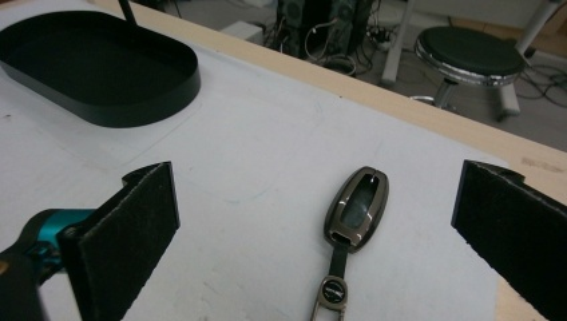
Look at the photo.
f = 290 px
Input: What would you say the width of the key fob at column 355, row 211 is (millimetres)?
Output: 38 millimetres
Input: how far the key fob at column 355, row 211 from the round stool at column 478, row 60
[millimetres]
Output: 863 millimetres
